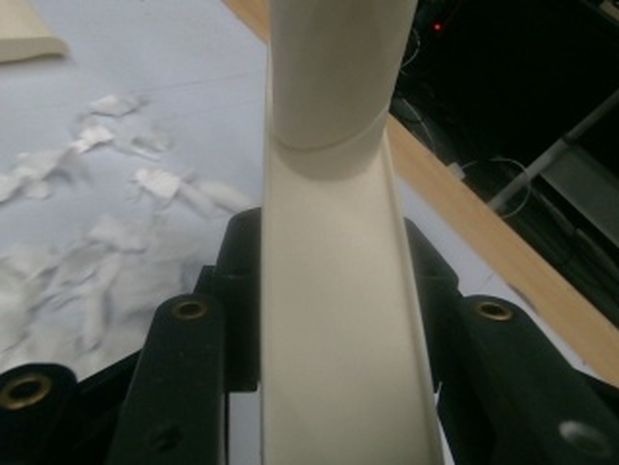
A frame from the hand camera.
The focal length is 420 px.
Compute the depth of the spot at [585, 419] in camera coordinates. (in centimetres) 5.2 cm.
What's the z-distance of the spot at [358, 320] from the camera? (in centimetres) 7.6 cm.
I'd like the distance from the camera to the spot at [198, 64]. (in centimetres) 32.1 cm.
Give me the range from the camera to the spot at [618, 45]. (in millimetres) 803 mm.
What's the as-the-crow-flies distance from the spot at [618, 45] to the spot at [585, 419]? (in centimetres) 99.0 cm.
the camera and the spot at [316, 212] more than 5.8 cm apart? Yes.
